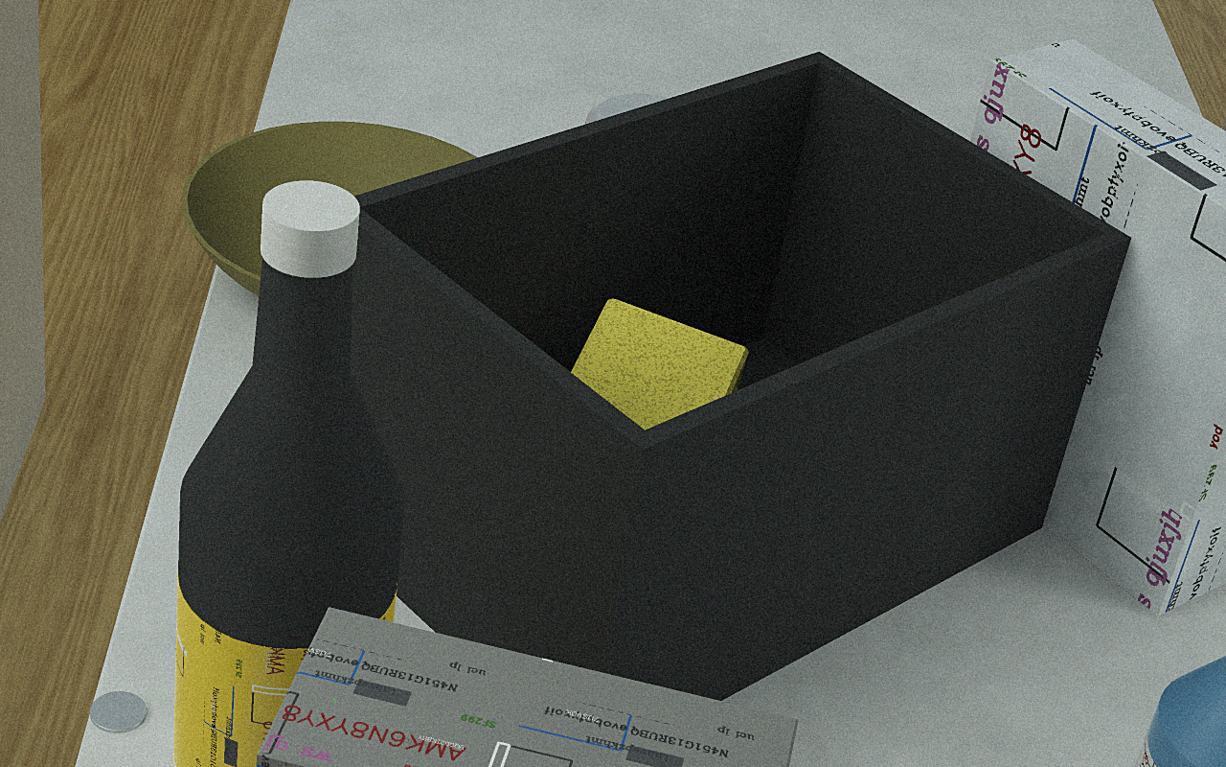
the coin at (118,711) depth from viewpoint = 92.7 centimeters
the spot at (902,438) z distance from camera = 97.0 centimeters
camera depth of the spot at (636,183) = 107.1 centimeters
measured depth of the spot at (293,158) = 125.4 centimeters
